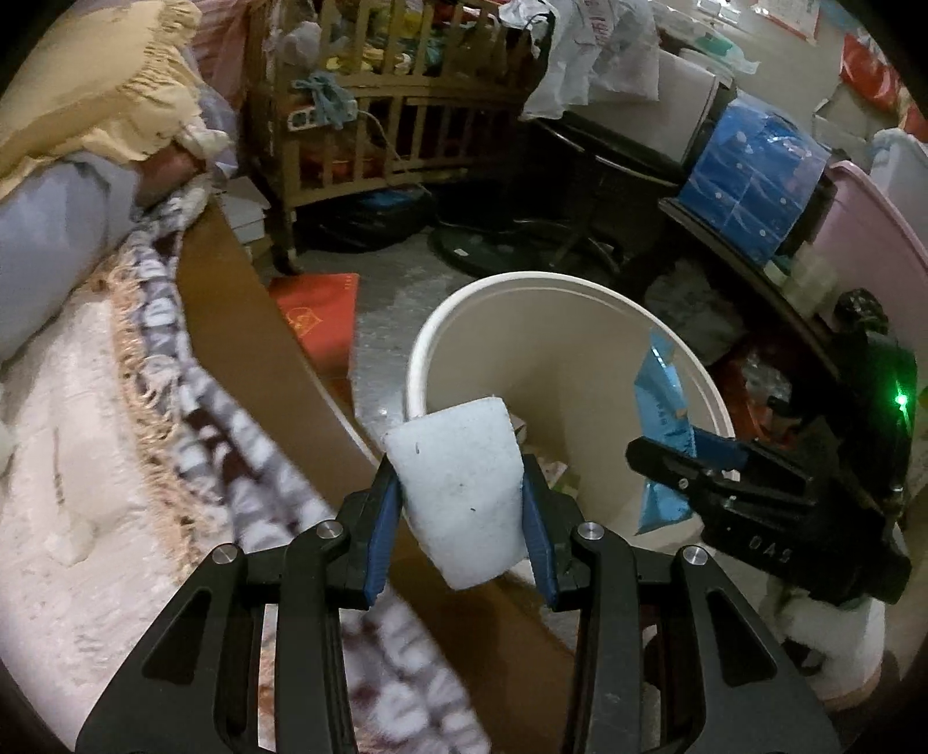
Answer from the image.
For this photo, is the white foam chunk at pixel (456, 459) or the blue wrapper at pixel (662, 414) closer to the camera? The white foam chunk
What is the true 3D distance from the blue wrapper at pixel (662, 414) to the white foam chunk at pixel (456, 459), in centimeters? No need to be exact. 13 cm
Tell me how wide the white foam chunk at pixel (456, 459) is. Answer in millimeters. 38 mm
